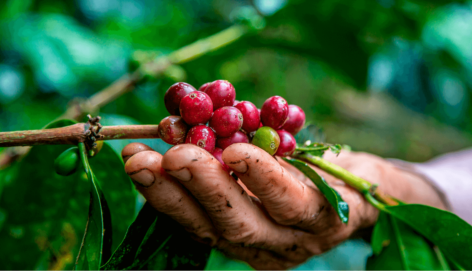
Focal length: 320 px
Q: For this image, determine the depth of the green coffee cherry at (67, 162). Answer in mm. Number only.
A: 137
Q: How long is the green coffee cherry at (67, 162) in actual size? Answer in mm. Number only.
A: 14
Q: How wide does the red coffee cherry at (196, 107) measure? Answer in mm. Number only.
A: 14
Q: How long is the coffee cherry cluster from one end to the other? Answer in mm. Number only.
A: 59
